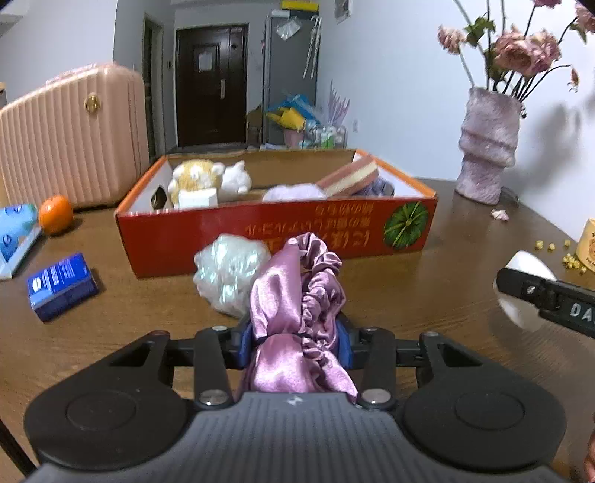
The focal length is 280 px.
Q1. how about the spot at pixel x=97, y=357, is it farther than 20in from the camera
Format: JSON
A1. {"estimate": false}

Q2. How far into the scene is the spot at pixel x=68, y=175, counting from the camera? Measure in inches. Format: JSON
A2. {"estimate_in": 13.0}

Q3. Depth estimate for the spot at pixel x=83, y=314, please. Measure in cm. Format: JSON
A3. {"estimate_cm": 19.5}

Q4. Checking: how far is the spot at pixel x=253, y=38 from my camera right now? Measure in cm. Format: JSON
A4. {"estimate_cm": 348.2}

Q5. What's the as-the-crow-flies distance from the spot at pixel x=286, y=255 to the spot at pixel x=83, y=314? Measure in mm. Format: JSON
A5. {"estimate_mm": 208}

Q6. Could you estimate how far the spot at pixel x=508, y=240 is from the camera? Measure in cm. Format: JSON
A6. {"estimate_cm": 35.1}

